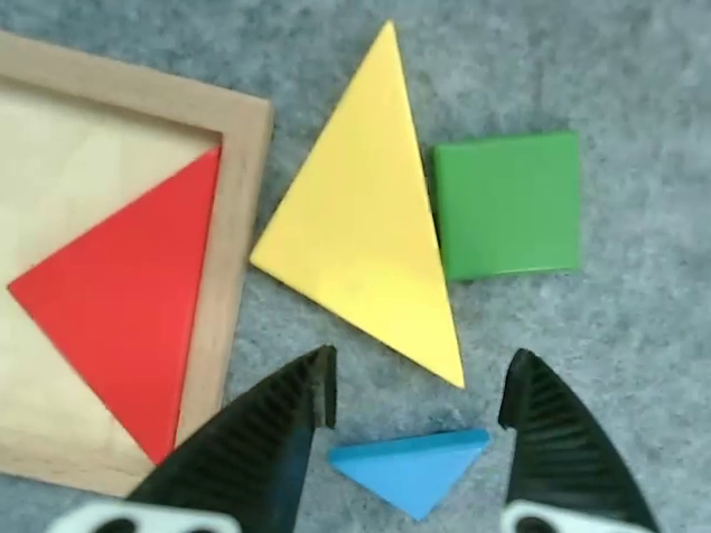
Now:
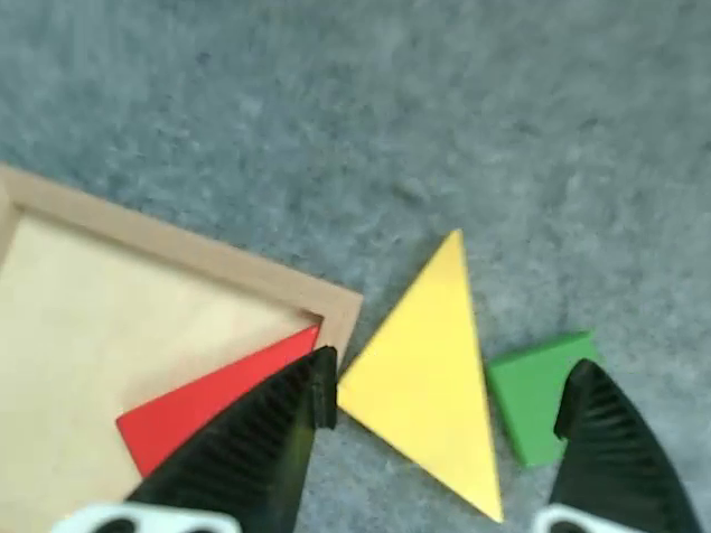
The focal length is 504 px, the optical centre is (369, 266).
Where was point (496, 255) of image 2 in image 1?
[443, 14]
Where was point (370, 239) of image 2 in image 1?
[264, 14]
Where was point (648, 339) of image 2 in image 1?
[654, 108]
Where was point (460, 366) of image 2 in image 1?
[401, 173]
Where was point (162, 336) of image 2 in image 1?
[35, 180]
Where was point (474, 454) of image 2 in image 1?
[427, 276]
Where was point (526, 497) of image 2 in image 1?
[498, 317]
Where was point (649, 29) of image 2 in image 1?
out of view
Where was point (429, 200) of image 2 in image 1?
out of view
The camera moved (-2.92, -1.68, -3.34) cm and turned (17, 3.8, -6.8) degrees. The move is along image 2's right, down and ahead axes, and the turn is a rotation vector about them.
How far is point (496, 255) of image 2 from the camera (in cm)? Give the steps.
In image 1: (443, 14)
Lens distortion: small
Corrected for the turn = (443, 14) rotated by (-17, -3.8, 6.8) degrees = (422, 189)
Parallax in x = 422 − 496 = -74 px
Pixels from centre = 422 − 369 = 53 px
Depth = (focal length × move right − pixels from centre × move ahead) ÷ parallax = (504 × (-2.92) − 53 × (-3.34)) ÷ (-74) = (-1471.68 − (-177.02)) ÷ (-74) = -1294.66 ÷ (-74) = 17.5 cm
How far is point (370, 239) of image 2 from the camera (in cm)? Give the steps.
In image 1: (264, 14)
Lens distortion: small
Corrected for the turn = (264, 14) rotated by (-17, -3.8, 6.8) degrees = (260, 167)
Parallax in x = 260 − 370 = -110 px
Pixels from centre = 260 − 369 = -109 px
Depth = (focal length × move right − pixels from centre × move ahead) ÷ parallax = (504 × (-2.92) − (-109) × (-3.34)) ÷ (-110) = (-1471.68 − 364.06) ÷ (-110) = -1835.74 ÷ (-110) = 16.7 cm
